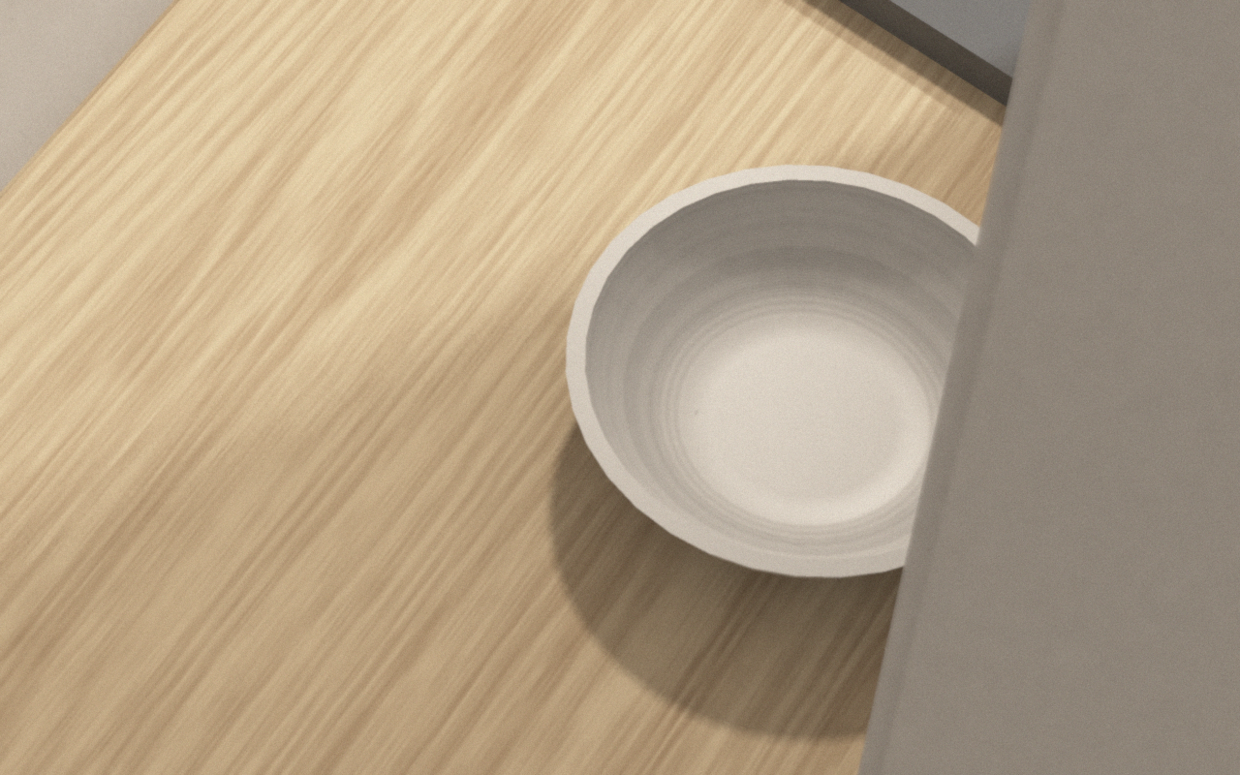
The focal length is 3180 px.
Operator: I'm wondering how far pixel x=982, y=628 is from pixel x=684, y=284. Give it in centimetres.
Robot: about 19.7 cm
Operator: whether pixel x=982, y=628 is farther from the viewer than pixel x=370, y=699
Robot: no
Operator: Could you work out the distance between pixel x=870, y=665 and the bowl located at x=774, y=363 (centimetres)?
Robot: about 5.4 cm
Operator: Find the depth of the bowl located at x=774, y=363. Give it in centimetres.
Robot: about 51.2 cm
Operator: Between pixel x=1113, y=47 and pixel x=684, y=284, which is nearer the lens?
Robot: pixel x=1113, y=47
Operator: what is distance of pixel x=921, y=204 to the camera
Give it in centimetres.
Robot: about 51.1 cm
